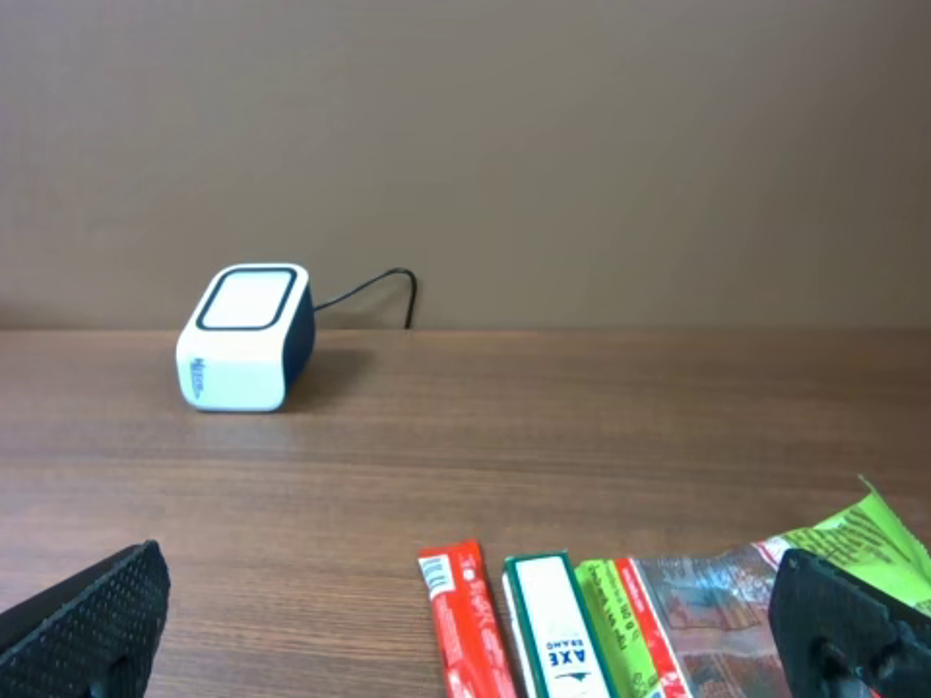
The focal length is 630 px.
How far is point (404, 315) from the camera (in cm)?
64.6
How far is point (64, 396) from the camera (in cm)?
54.4
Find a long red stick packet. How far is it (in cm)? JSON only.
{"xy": [450, 565], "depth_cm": 33.9}
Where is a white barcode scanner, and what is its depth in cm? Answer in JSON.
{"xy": [249, 332], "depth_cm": 49.7}
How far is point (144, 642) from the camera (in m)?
0.09
